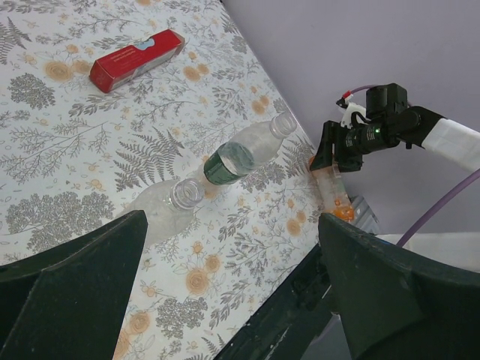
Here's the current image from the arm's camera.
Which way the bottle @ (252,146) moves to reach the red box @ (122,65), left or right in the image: left.
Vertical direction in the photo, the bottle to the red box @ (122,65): up.
